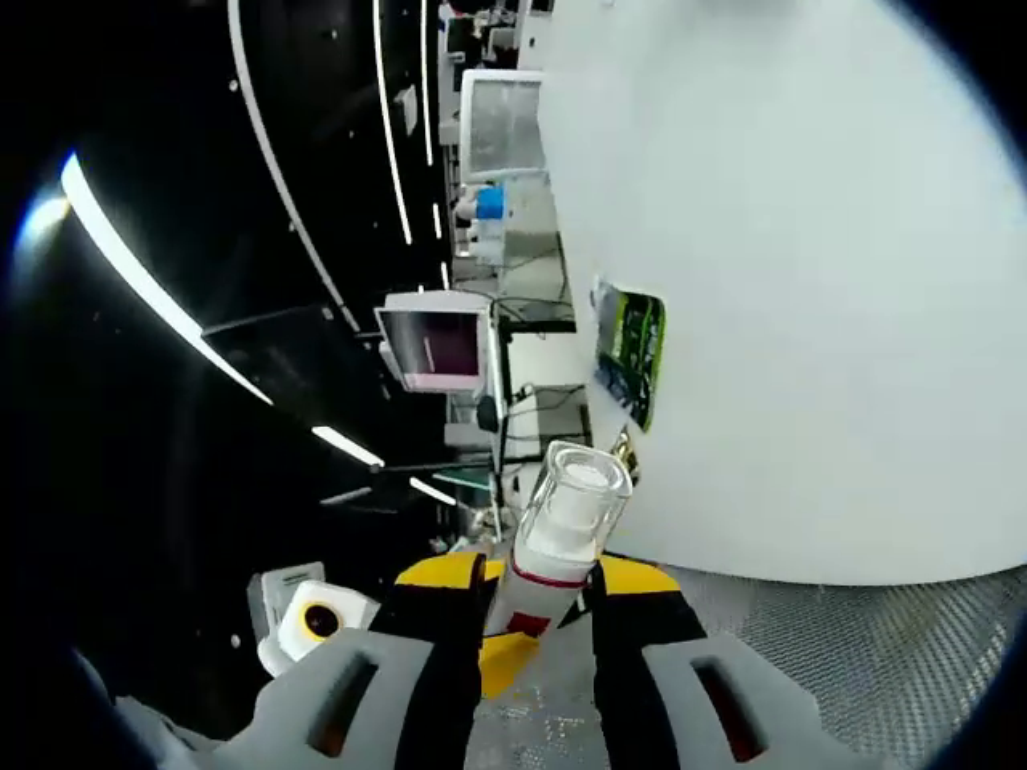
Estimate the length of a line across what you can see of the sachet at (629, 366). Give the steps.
Physical size ≈ 11.5 cm
Edges: (629, 292), (629, 414)
Size in the image = 414 - 292 = 122 px
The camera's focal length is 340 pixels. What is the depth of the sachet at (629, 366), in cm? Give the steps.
Depth = focal length * physical size / size in the image = 340 * 11.5 / 122 = 32.0 cm
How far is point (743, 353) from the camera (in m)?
0.152
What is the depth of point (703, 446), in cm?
19.4
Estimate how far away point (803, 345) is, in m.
0.110
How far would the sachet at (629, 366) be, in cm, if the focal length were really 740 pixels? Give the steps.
Depth = focal length * physical size / size in the image = 740 * 11.5 / 122 = 69.8 cm
